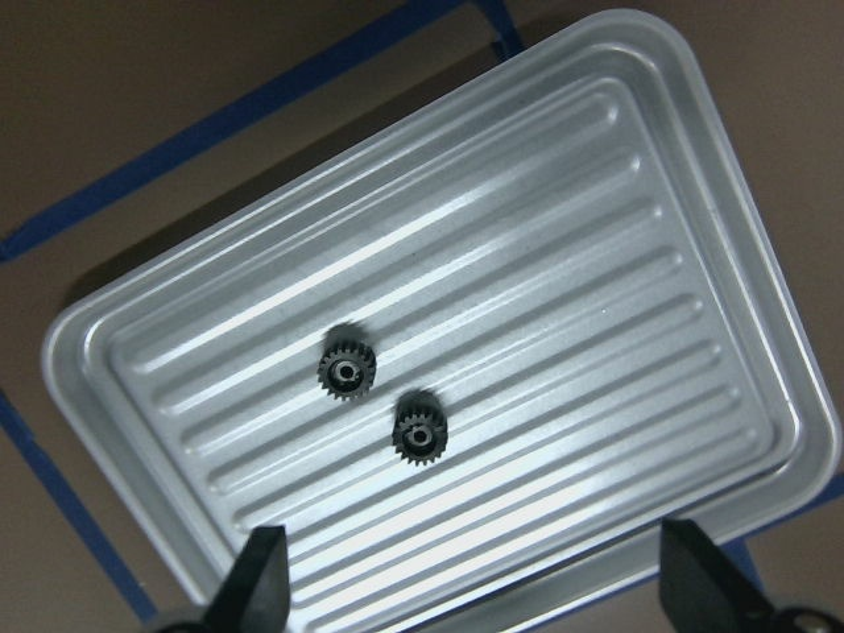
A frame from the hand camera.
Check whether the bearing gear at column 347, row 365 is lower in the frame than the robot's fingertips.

No.

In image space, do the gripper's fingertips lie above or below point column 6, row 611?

Above.

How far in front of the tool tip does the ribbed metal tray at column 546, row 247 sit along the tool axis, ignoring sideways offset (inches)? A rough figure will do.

3 inches.

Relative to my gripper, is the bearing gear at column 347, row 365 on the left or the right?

Left.

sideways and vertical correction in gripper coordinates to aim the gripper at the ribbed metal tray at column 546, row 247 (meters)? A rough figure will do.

Right: 0.03 meters and up: 0.08 meters.

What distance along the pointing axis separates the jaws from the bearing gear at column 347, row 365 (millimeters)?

75 millimeters.

